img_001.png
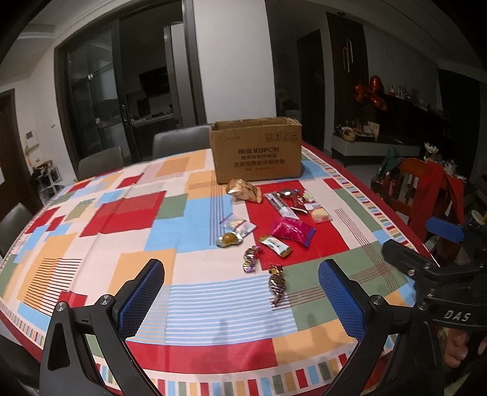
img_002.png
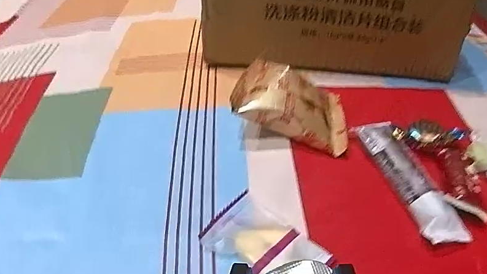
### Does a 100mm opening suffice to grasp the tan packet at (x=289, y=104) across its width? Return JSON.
{"estimate": true}

